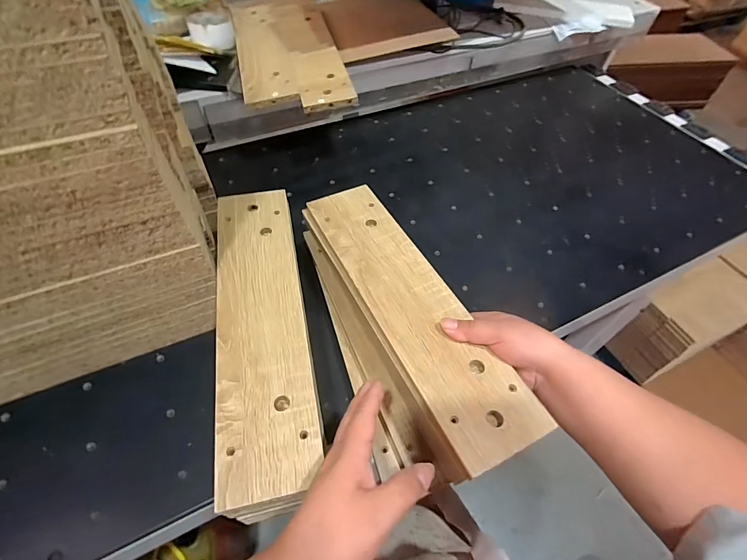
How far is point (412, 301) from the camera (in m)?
0.41
